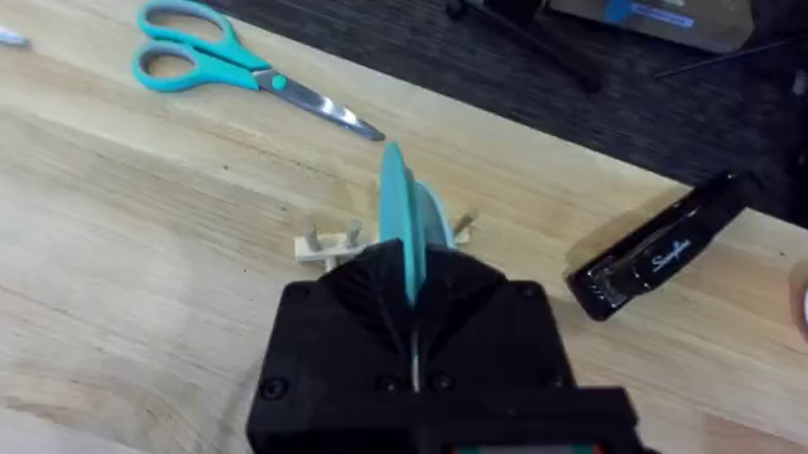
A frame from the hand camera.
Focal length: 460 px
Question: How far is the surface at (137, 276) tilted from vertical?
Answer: Approximately 90 deg.

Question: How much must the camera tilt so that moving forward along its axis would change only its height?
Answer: Approximately 16 deg.

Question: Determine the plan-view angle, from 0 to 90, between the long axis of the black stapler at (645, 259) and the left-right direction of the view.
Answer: Approximately 38 deg.

